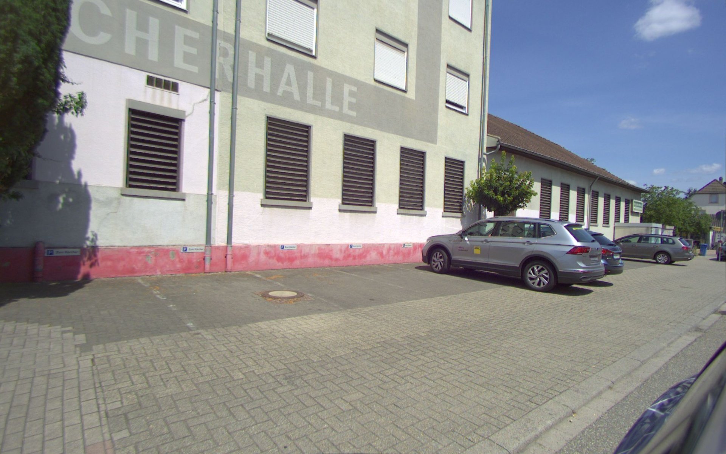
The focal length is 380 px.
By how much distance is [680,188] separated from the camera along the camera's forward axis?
36.0 metres

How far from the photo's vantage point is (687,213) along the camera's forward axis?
34992 mm

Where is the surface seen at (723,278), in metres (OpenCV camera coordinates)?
(12.81, 1.88, 13.18)

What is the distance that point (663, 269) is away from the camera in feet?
52.8

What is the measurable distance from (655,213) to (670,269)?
27.0 meters

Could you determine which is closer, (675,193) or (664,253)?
(664,253)

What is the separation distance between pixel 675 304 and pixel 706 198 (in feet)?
259

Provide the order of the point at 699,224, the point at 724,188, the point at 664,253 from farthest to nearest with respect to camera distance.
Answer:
the point at 724,188 → the point at 699,224 → the point at 664,253

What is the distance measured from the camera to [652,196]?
36614 millimetres

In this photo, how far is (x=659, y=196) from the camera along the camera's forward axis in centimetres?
3687

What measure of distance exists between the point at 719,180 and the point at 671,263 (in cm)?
6557

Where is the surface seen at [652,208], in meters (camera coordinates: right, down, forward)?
(29.55, -1.40, 37.73)

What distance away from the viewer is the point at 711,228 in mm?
40501

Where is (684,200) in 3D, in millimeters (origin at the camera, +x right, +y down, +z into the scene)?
(30897, -1995, 35577)

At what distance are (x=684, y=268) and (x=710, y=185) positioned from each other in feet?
223

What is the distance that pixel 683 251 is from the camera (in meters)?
18.7

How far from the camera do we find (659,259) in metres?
21.9

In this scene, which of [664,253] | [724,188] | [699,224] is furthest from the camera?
[724,188]

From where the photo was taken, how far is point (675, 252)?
19.5 meters

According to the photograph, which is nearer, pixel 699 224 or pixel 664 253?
pixel 664 253

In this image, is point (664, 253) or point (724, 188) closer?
point (664, 253)

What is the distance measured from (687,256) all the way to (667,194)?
23107 mm

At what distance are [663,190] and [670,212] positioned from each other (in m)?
2.30
